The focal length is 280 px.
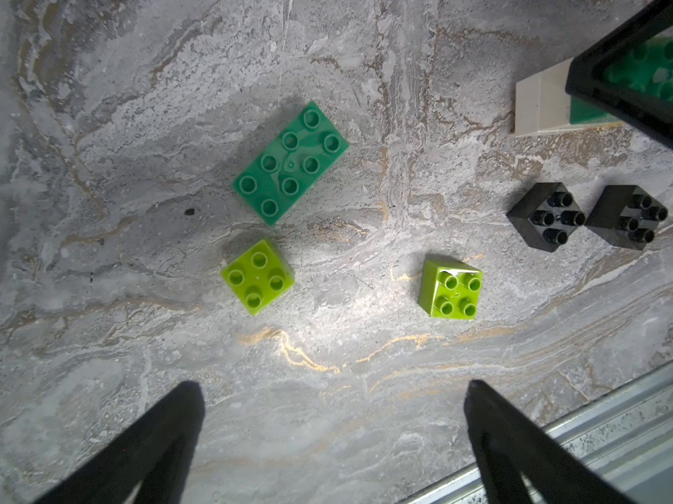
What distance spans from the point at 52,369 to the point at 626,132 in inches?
15.85

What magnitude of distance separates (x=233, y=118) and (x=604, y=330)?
30.6 cm

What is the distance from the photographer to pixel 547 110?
0.164 m

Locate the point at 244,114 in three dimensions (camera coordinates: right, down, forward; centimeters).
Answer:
(-5.3, -7.5, 16.2)

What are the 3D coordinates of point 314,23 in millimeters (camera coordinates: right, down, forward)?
(-12, -123, 158)

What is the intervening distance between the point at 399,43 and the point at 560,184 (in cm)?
12.9

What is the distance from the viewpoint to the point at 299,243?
18.0cm

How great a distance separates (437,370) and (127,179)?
232 mm

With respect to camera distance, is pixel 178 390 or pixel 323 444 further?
pixel 323 444

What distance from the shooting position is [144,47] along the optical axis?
14.9 centimetres

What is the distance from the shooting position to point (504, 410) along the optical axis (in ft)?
0.267

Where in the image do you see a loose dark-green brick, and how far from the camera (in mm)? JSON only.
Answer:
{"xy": [290, 164], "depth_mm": 152}

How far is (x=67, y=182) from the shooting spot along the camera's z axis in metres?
0.156

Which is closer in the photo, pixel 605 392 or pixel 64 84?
pixel 64 84

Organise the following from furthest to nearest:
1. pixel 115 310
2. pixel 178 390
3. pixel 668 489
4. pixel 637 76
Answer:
pixel 668 489 → pixel 115 310 → pixel 637 76 → pixel 178 390

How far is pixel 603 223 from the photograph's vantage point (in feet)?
0.638

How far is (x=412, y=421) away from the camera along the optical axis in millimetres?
216

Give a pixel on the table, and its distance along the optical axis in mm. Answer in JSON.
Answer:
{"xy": [67, 130], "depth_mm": 151}

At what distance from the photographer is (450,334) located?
20.7 cm
